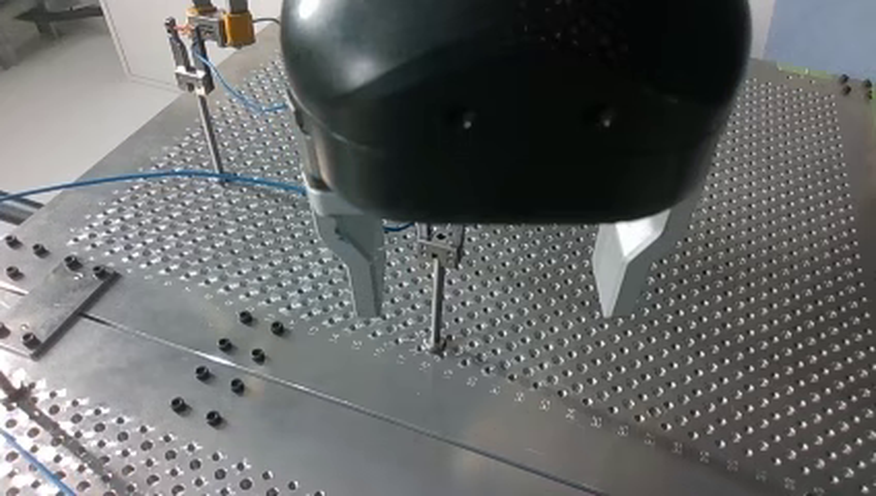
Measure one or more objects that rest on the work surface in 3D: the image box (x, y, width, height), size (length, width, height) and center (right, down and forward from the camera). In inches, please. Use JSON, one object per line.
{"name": "metal post", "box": [432, 256, 14, 97], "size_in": [0.4, 0.4, 3.7], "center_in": [0.0, 1.9, 19.2]}

